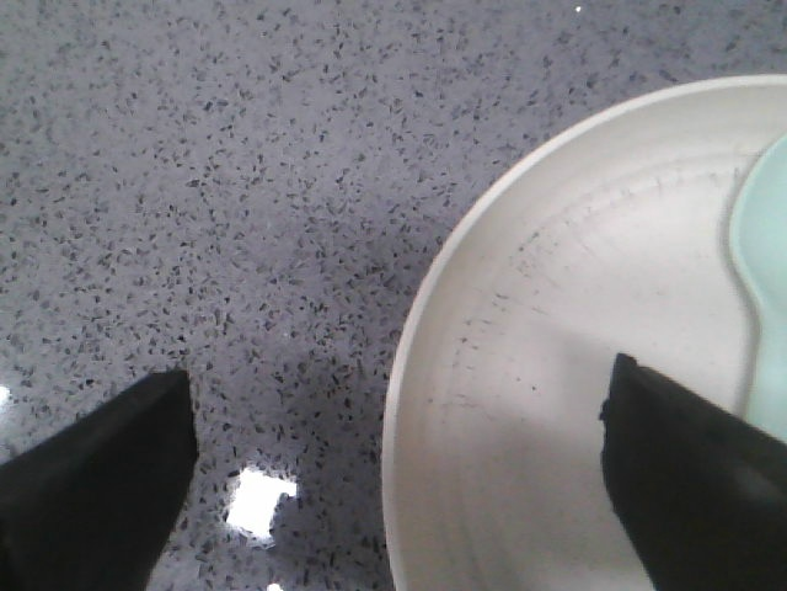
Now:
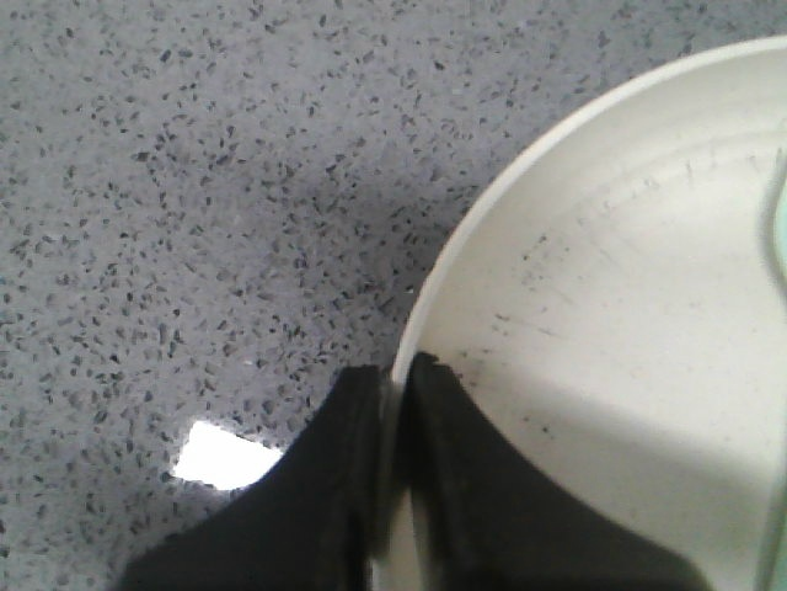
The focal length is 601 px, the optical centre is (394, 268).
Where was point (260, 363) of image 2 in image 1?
[293, 334]
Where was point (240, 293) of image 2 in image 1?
[275, 281]
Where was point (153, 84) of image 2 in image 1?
[199, 128]
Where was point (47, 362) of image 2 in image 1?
[130, 345]
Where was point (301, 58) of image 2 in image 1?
[311, 98]
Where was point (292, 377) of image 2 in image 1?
[319, 343]
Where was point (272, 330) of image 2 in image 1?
[301, 308]
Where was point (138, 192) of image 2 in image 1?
[192, 211]
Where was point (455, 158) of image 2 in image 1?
[437, 163]
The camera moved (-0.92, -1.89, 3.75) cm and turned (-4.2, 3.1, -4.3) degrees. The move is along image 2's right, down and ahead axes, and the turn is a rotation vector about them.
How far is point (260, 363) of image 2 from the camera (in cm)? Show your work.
Same point in image 1: (293, 334)
Lens distortion: small
With the camera's turn undone = (293, 334) rotated by (4.2, -3.1, 4.3) degrees = (257, 281)
Parallax in y = 281 - 363 = -82 px
Pixels from centre = 281 - 268 = 13 px
Depth = (focal length * move down - pixels from centre * move ahead) / parallax = (601 * (-1.89) - 13 * 3.75) / (-82) = (-1135.89 - 48.75) / (-82) = -1184.64 / (-82) = 14.4 cm
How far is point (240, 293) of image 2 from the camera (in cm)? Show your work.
Same point in image 1: (275, 281)
Lens distortion: small
With the camera's turn undone = (275, 281) rotated by (4.2, -3.1, 4.3) degrees = (242, 227)
Parallax in y = 227 - 293 = -66 px
Pixels from centre = 227 - 268 = -41 px
Depth = (focal length * move down - pixels from centre * move ahead) / parallax = (601 * (-1.89) - (-41) * 3.75) / (-66) = (-1135.89 - (-153.75)) / (-66) = -982.14 / (-66) = 14.9 cm
